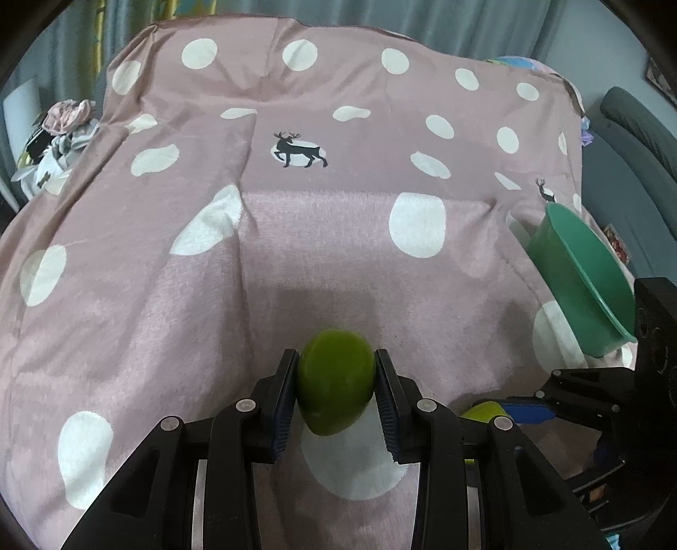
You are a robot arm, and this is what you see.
### Estimate the camera's range to the surface at <225, 231>. Roughly is fine.
~161 millimeters

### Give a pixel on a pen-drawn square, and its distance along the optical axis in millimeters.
I can't see the pen-drawn square here.

### Where in the image can you see a green fruit?
<334, 380>

### Can you measure the surface at <519, 182> to the surface at <404, 453>? Roughly is fine.
~601 millimeters

